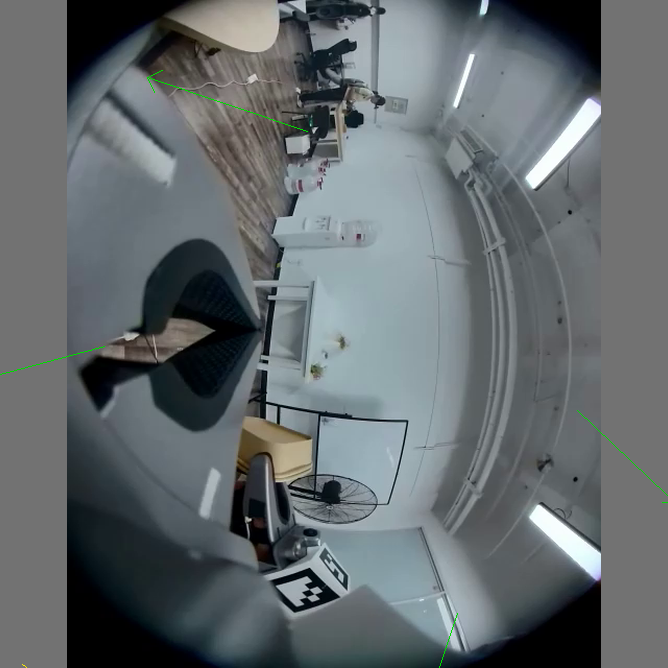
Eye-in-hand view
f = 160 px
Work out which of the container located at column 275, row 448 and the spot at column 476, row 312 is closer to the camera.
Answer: The container located at column 275, row 448, it seems.
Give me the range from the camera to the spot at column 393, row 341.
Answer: Close to 181 cm.
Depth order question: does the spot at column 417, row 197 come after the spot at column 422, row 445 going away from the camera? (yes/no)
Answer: Yes
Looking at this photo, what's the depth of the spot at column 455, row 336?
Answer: I'd say 178 cm.
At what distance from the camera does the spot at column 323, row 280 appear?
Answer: I'd estimate 194 cm.
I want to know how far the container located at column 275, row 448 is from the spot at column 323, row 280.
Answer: Roughly 194 cm in a straight line.
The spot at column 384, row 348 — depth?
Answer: It's about 181 cm away.
